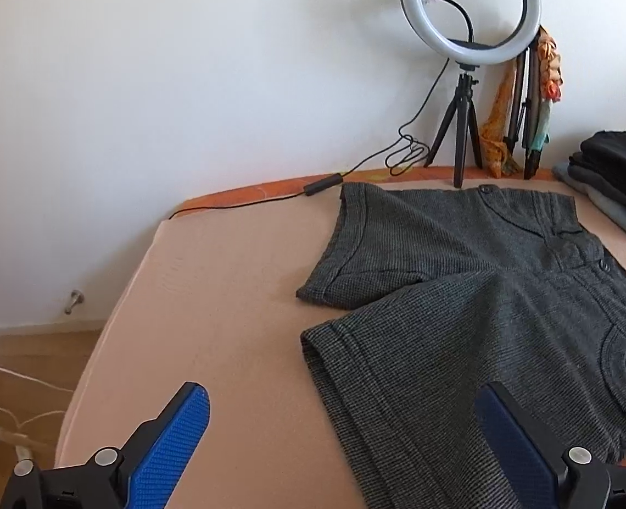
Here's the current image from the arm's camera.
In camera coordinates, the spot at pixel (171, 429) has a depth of 3in.
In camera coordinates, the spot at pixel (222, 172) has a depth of 25in.
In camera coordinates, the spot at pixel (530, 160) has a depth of 20in.
